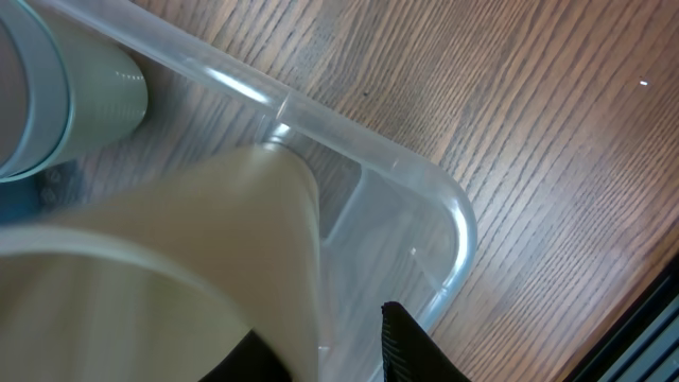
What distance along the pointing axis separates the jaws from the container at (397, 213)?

14.2 cm forward.

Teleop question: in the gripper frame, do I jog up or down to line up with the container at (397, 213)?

Down.

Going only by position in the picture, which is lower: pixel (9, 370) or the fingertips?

Pixel (9, 370).

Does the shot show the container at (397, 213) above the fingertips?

Yes.

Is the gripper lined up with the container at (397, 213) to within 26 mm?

no

